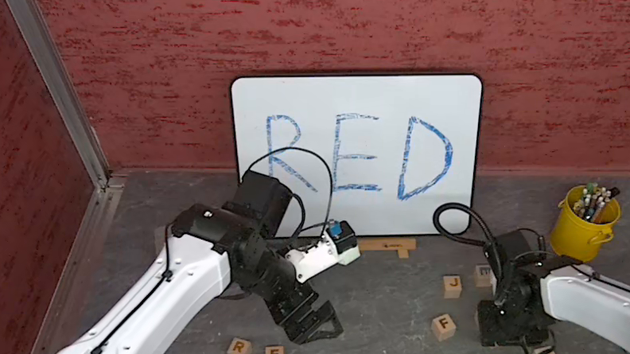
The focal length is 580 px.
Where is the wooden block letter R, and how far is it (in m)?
(239, 351), 0.941 m
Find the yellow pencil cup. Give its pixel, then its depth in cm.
(587, 216), 99.6 cm
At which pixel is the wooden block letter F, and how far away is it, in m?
(445, 328), 0.967 m
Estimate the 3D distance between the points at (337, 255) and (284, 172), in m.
0.314
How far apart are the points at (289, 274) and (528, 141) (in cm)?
70.0
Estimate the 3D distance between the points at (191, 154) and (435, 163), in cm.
54.1
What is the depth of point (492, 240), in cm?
82.2
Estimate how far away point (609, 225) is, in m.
1.012
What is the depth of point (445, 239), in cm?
89.7
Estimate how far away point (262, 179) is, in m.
0.680
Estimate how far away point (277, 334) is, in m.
0.991
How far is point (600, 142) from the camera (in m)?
1.198
